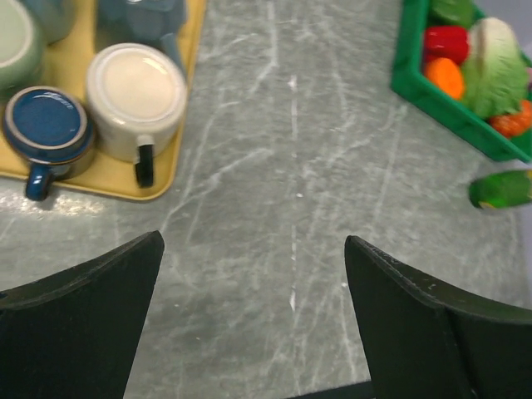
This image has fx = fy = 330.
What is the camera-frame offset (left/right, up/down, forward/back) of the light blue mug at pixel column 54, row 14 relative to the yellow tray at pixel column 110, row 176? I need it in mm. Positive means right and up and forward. -32, +144, -41
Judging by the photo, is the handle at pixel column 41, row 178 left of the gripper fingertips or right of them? left
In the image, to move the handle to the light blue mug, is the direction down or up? up
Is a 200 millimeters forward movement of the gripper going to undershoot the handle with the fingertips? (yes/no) no
